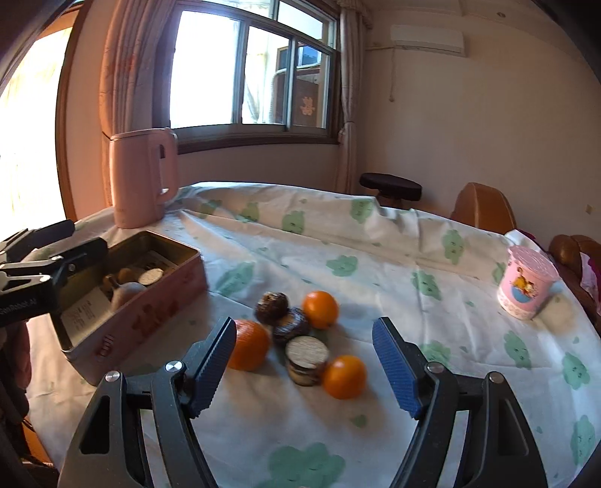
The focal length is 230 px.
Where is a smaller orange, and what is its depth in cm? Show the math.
Location: (320, 307)
Endpoints: (311, 292), (330, 324)
Span in pixels = sqrt((330 - 311)^2 + (324 - 292)^2) = 37 px
Real span ≈ 3.7 cm
Depth = focal length * real span / span in pixels = 230 * 3.7 / 37 = 23.0 cm
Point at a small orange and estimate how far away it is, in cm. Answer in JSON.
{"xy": [345, 375], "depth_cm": 15.0}
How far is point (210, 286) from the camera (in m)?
0.268
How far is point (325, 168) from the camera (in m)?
2.125
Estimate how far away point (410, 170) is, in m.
2.097
